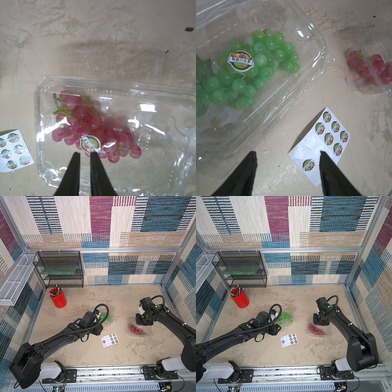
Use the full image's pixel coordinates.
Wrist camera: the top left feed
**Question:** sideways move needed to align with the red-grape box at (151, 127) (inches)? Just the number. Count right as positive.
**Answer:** 4.0

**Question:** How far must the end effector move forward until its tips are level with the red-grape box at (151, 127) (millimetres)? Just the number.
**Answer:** 74

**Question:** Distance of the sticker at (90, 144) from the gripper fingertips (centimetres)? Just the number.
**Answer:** 6.2

